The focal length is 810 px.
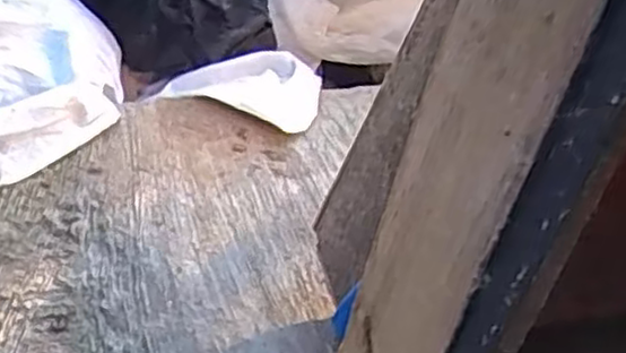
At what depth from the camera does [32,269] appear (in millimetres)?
1093

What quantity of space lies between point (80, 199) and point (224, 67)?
47.0 centimetres

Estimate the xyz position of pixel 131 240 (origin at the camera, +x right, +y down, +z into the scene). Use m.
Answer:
(-0.263, 0.093, 1.147)

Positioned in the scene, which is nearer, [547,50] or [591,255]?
[547,50]

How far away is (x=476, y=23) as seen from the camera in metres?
0.494

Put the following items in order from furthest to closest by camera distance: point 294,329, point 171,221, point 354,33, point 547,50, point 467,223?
1. point 354,33
2. point 171,221
3. point 294,329
4. point 467,223
5. point 547,50

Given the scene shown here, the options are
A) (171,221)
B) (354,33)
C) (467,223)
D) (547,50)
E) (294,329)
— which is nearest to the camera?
(547,50)

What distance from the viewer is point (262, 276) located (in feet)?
3.664

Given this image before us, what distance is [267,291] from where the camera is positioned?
1.102 metres

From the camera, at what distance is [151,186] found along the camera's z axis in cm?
121.5

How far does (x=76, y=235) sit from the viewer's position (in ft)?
3.748

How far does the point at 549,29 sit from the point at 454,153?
11.2 centimetres

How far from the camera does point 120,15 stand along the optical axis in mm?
1607

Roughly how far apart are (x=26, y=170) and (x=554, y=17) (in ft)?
3.130

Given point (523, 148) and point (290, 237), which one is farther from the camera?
point (290, 237)

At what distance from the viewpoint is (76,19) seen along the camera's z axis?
1.458m

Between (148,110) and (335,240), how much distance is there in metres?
0.507

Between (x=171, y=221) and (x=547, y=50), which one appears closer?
(x=547, y=50)

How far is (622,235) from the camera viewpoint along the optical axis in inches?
46.11

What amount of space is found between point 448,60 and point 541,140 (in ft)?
0.337

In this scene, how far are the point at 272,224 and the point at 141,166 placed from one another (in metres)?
0.228

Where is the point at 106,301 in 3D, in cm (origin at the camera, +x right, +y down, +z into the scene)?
(-28.1, 17.1, 107.4)

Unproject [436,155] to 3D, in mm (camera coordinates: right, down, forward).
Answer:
(79, -14, 548)
